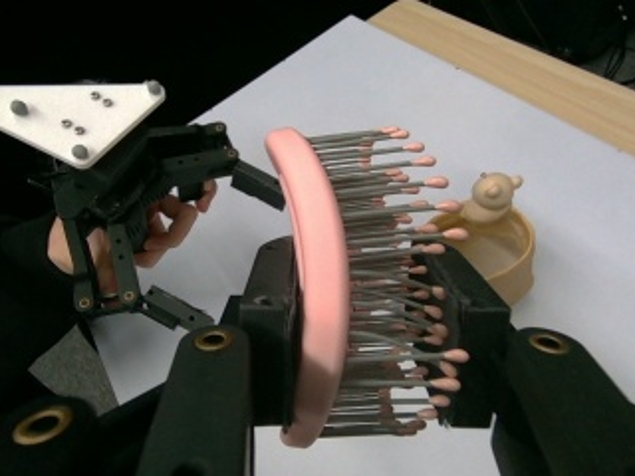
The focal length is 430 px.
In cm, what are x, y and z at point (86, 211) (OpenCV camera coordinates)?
(-13.4, -1.6, 24.7)

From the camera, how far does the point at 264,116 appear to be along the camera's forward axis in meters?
0.545

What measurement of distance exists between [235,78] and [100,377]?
958 millimetres

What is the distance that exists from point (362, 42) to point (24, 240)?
1.539 feet

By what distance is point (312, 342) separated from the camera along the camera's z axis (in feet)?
0.243

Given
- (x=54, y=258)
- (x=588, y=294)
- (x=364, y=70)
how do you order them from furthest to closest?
(x=364, y=70)
(x=588, y=294)
(x=54, y=258)

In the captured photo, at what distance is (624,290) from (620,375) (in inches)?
2.68

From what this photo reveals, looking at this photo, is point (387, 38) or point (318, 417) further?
point (387, 38)

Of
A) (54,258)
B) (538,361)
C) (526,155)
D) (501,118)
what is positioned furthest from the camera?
(501,118)

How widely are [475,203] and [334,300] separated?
264 mm

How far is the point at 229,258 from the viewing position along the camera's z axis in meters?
0.440

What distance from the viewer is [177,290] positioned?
43.4 cm

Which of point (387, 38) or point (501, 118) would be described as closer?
point (501, 118)

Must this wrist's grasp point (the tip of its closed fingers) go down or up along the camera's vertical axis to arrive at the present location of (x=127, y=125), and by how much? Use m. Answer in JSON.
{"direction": "up", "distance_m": 0.063}

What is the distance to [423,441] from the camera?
31.1 cm

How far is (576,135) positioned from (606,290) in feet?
0.542

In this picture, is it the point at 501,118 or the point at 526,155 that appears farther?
the point at 501,118

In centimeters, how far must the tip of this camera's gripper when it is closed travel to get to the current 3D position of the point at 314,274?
3.9

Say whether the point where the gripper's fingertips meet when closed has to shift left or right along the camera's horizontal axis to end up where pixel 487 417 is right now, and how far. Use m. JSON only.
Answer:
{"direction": "right", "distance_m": 0.024}

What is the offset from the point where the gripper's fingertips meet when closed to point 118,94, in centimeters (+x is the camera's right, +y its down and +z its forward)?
(-10.9, -8.0, 10.6)

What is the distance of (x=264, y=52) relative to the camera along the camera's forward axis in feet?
2.756

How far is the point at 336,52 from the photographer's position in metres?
0.581

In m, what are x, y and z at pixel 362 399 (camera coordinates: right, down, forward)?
(0.009, 0.033, 0.088)

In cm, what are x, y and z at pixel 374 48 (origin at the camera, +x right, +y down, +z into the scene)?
(7.4, -24.9, 56.6)

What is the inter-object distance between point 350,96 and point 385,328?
478 mm

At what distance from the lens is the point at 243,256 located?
0.437 m

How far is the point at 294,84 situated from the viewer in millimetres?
565
